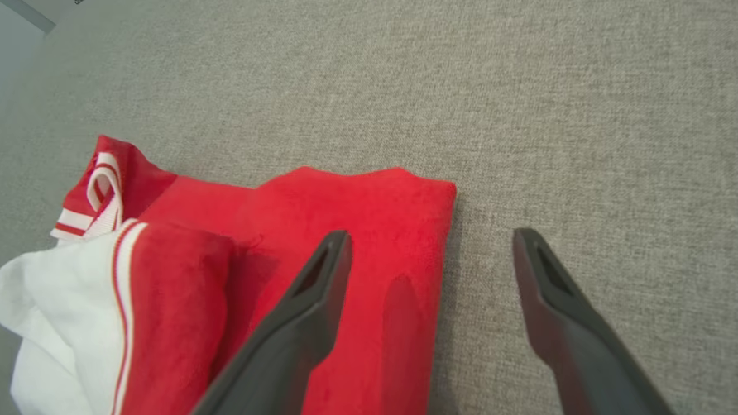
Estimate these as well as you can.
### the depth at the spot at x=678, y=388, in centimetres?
10.3 centimetres

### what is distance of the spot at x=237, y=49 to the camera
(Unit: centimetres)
26.2 centimetres

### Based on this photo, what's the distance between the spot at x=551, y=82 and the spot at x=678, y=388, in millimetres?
114 millimetres

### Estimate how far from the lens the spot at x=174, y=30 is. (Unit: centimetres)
31.1 centimetres

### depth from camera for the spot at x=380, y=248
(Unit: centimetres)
15.3 centimetres

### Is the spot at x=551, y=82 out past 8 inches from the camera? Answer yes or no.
No

